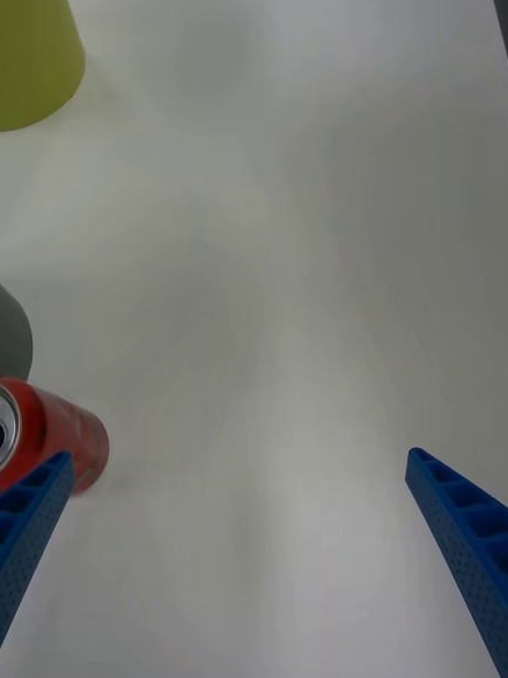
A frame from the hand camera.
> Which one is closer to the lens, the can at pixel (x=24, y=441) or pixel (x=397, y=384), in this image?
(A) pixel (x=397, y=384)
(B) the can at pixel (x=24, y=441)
B
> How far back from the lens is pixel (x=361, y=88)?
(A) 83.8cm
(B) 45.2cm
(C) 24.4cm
B
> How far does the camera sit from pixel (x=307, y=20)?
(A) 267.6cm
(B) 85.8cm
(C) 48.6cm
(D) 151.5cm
C
